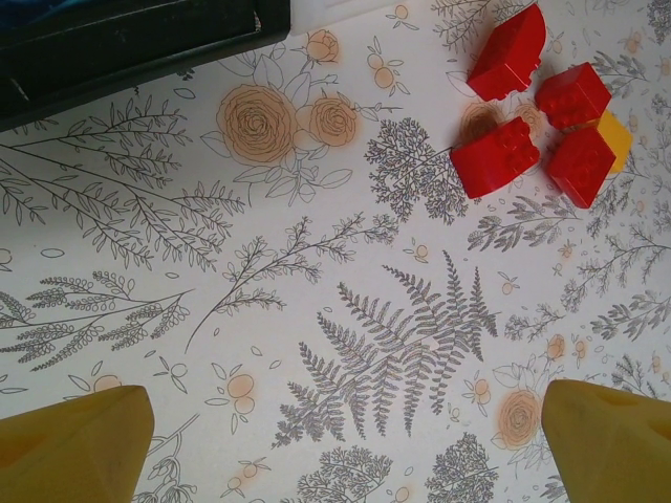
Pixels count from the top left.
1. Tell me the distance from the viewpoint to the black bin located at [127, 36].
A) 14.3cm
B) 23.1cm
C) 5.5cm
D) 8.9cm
A
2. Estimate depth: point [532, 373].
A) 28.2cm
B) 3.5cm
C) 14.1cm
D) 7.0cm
A
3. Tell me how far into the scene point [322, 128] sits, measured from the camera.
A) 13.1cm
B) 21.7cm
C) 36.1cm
B
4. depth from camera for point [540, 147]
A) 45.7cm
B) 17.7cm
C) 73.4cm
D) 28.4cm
D
